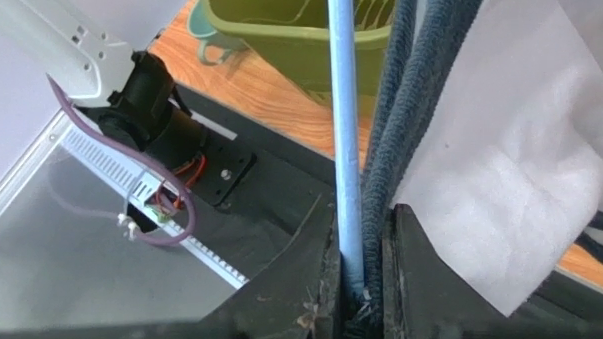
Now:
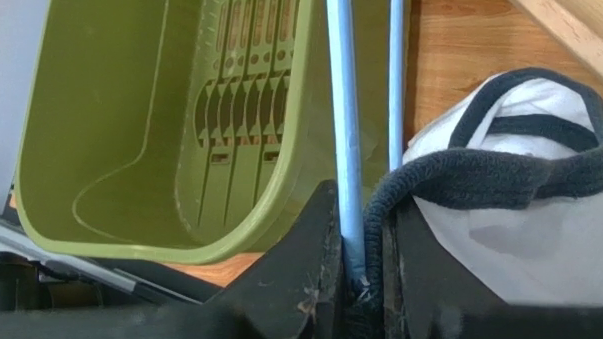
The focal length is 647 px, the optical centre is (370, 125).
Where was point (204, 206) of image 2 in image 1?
hidden
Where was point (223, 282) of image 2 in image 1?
[320, 145]
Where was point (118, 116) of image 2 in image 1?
out of view
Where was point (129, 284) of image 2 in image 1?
[231, 133]
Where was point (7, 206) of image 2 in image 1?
hidden
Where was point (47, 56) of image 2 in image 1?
out of view
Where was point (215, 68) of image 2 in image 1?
out of view
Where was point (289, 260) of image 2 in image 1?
on the gripper
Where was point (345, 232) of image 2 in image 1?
on the gripper
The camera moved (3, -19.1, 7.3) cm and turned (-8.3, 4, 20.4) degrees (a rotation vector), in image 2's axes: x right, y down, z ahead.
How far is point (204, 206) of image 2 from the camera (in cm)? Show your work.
Match in image 1: hidden, so can't triangulate
Depth by eye ≈ 58.0 cm
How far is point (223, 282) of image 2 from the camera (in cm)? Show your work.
Match in image 1: (320, 145)
Lens distortion: small
Corrected for the turn = (320, 145) rotated by (8.3, -4, -20.4) degrees = (268, 77)
Parallax in y = 77 − 282 = -205 px
Pixels from centre = 77 − 125 = -48 px
Depth = (focal length × move down − pixels from centre × move ahead) ÷ parallax = (647 × (-19.1) − (-48) × 7.3) ÷ (-205) = (-12357.7 − (-350.4)) ÷ (-205) = -12007.3 ÷ (-205) = 58.6 cm
